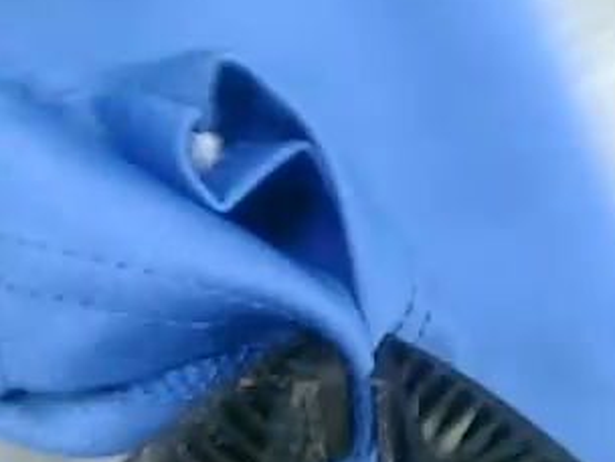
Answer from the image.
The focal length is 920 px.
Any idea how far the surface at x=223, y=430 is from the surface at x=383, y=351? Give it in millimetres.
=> 31 millimetres
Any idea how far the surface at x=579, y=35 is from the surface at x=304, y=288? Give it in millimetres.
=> 106 millimetres
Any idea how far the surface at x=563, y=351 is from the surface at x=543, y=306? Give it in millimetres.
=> 12 millimetres
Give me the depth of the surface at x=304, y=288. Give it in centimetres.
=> 13.3 centimetres
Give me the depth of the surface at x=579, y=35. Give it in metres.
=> 0.201 metres
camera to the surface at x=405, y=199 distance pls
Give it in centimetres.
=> 18.4 centimetres
